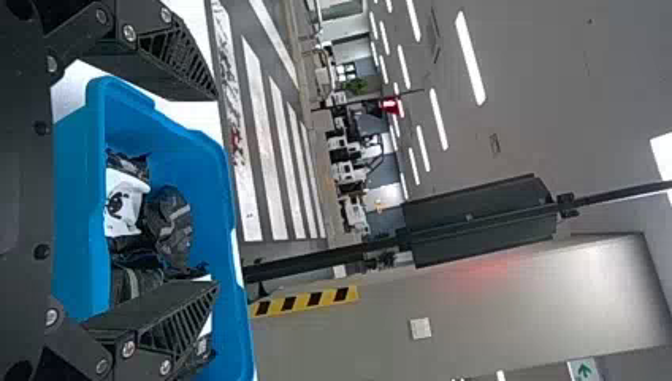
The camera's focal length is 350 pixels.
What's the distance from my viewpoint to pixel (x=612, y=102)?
233 centimeters

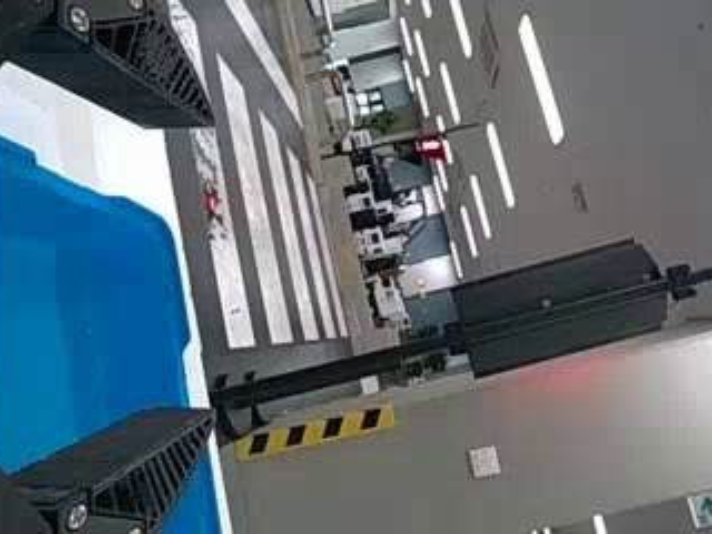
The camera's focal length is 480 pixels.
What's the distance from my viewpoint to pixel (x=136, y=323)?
44 centimeters

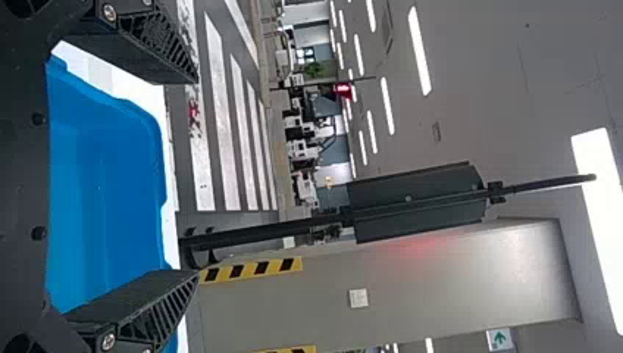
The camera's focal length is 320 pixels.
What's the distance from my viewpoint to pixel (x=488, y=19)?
290 centimeters

